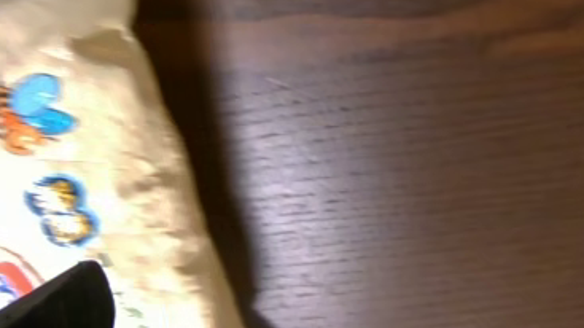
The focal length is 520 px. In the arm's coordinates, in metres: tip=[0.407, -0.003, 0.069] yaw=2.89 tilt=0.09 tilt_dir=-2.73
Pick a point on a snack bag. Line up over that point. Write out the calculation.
Snack bag: pixel (21, 169)
Going straight down, the gripper lands at: (342, 120)
Gap right in the image ≈ -0.076 m
Gap up in the image ≈ 0.009 m, after correcting for the viewing angle (in raw pixels, the point is below the landing spot)
Image right, in the arm's axes = (cos(yaw), sin(yaw)) = (cos(2.89), sin(2.89)) = (-0.969, 0.249)
Image up, in the arm's axes = (-sin(yaw), cos(yaw)) = (-0.249, -0.969)
Move = gap right × image right + gap up × image up = -0.076 × (-0.969, 0.249) + 0.009 × (-0.249, -0.969) = (0.071, -0.028) m
Goal = tip + move = (0.407, -0.003) + (0.071, -0.028) = (0.478, -0.031) m
Distance to move = √(0.071² + (-0.028)²) = 0.076 m
Already lined up (within 0.02 m)? 0.076 ≥ 0.02, so no
